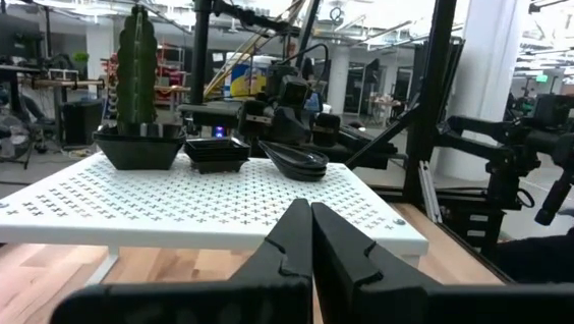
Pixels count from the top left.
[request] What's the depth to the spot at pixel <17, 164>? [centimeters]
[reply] 273.2 centimeters
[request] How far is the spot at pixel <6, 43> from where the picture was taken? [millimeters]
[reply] 3209 millimeters
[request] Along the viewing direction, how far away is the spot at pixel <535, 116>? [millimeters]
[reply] 731 millimeters
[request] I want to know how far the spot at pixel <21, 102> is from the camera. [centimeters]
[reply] 331.3 centimeters
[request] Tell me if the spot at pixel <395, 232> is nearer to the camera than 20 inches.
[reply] Yes
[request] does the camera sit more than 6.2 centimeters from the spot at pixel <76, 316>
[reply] No
